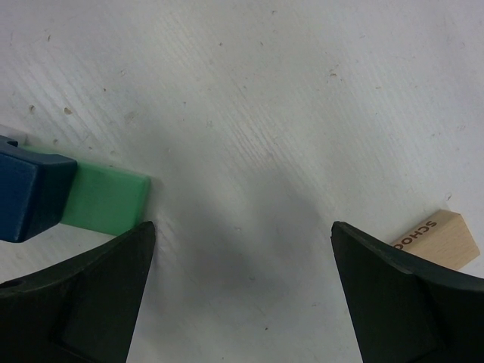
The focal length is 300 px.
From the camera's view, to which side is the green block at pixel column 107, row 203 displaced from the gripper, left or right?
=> left
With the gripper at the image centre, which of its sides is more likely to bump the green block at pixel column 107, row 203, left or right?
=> left
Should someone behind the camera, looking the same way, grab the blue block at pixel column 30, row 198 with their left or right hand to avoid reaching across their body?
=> left
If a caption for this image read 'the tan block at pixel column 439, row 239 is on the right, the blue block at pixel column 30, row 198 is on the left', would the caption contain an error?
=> no
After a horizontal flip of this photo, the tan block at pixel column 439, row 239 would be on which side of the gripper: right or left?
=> left
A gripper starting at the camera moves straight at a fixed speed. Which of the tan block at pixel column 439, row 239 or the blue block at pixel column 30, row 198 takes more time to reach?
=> the tan block
